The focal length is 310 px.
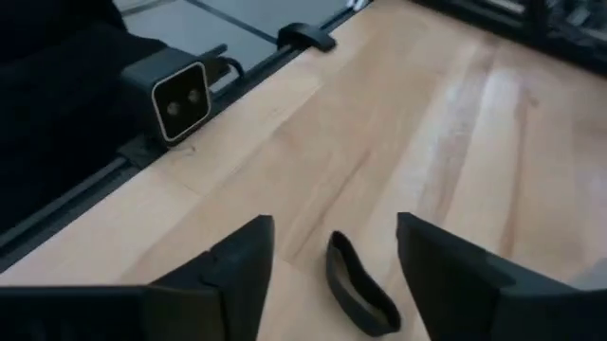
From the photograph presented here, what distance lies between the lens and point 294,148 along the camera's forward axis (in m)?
0.227

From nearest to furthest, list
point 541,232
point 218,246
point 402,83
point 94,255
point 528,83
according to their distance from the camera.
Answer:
1. point 218,246
2. point 94,255
3. point 541,232
4. point 402,83
5. point 528,83

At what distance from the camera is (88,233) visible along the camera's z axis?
163 millimetres

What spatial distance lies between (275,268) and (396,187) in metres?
0.106

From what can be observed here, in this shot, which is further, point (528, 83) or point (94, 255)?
point (528, 83)

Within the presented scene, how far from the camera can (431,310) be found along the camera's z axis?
81 millimetres

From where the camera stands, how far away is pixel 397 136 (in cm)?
25.6

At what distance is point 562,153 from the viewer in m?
0.281

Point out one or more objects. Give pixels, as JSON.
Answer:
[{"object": "band", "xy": [358, 283]}]

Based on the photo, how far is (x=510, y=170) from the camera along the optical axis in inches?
10.00

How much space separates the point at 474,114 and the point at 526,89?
0.108 metres

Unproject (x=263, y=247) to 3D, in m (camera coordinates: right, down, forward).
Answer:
(-0.012, 0.021, 0.086)

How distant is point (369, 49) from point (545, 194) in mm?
219

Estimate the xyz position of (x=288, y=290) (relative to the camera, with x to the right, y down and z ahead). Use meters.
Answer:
(-0.009, 0.063, 0.162)

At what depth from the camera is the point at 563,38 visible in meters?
0.408

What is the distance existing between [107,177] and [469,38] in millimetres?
446

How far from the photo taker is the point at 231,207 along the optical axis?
7.38 inches

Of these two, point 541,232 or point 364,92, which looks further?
point 364,92
